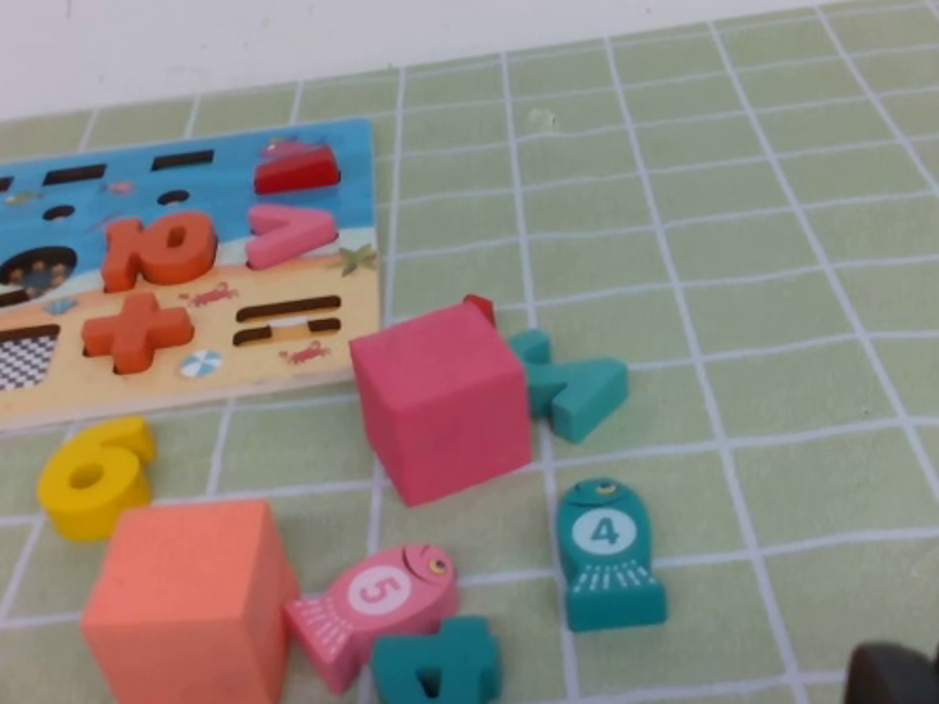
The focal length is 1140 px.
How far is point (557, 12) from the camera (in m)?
0.53
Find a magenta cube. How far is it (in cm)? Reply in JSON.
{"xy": [442, 402], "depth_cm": 29.4}
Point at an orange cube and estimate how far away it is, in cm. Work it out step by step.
Position in the image: (190, 606)
Edge pixels: (83, 616), (285, 605)
Span in the image = √((285 − 83)² + (616 − 605)²) = 202 px
True span ≈ 4.7 cm
Distance = focal length × true span ÷ span in the image = 1140 × 4.7 ÷ 202 = 26.5 cm
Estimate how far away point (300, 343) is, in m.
0.38
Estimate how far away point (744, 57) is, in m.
0.50
